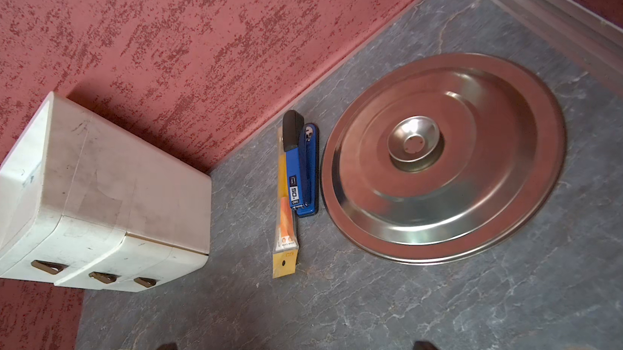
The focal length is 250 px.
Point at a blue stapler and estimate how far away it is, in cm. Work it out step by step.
Pixel: (299, 135)
Opposite edges: (299, 114), (304, 216)
Size in pixels = √((304 - 299)² + (216 - 114)²) = 102 px
Real size ≈ 14.8 cm
Depth = focal length × real size / size in pixels = 250 × 14.8 / 102 = 36.3 cm
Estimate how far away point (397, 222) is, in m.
0.30
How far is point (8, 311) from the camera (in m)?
0.66
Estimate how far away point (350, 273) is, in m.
0.32
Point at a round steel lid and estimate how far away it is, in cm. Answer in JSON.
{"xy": [445, 153], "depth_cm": 28.7}
